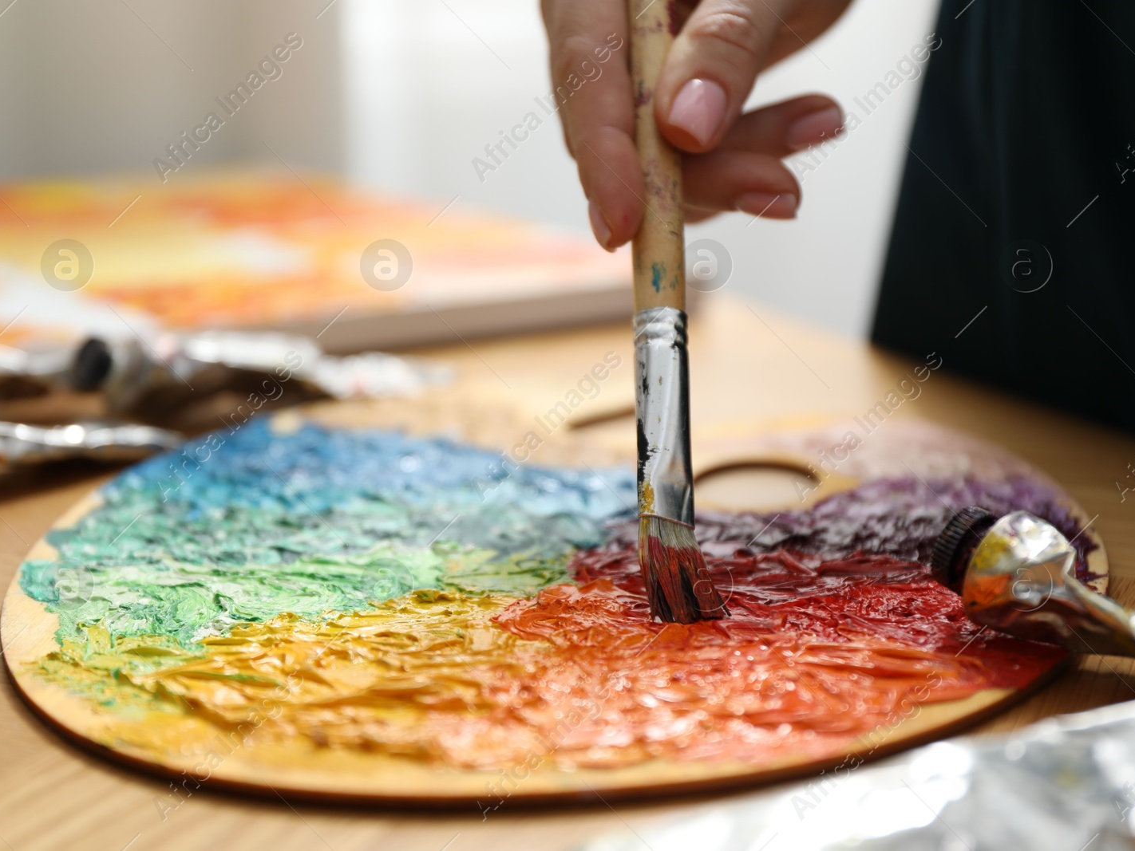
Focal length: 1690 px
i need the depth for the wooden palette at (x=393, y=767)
0.365 metres
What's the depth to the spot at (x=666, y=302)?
0.450 metres
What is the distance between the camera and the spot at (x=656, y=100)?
0.465 metres
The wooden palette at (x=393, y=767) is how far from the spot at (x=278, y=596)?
0.086 metres
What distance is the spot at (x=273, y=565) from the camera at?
0.457 metres
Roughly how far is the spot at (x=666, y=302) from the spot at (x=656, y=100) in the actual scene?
0.059 metres
